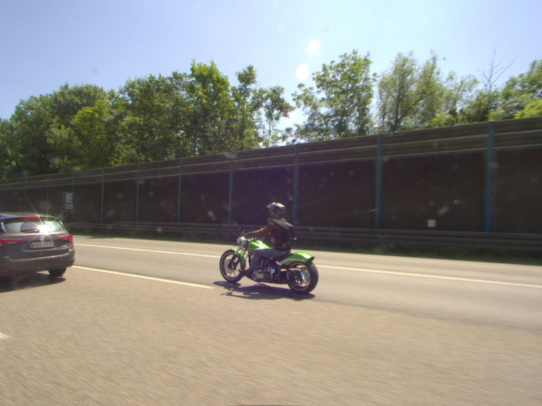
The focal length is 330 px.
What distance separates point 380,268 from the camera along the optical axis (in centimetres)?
937

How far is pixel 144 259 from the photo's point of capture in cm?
1068

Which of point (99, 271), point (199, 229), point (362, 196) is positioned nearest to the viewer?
point (99, 271)

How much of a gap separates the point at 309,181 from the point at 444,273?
332 inches

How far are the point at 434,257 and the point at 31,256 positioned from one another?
11761mm

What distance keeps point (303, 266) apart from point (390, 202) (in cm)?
952

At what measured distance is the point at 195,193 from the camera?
1995cm

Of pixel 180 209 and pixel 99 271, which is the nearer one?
pixel 99 271

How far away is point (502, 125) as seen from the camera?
41.3 feet

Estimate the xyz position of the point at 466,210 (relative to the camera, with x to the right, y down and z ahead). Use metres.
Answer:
(7.47, 0.27, 12.92)

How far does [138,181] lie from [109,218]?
390 centimetres

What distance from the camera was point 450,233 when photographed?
12158mm

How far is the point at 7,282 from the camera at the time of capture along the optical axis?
6911 mm

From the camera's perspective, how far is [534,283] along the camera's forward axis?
7491 millimetres

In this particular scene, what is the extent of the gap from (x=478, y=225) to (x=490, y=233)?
1.53 ft

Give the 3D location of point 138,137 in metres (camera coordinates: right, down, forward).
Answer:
(-10.88, -5.18, 27.02)

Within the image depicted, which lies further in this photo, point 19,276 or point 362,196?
point 362,196

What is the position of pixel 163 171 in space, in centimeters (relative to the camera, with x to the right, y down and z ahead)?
(-705, -200, 2159)

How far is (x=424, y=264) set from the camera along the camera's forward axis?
10.3 metres

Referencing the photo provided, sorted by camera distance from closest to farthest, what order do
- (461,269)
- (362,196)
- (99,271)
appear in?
(99,271) < (461,269) < (362,196)

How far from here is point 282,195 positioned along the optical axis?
16948 millimetres

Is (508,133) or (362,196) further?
(362,196)

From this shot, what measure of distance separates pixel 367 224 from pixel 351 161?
2.84 metres
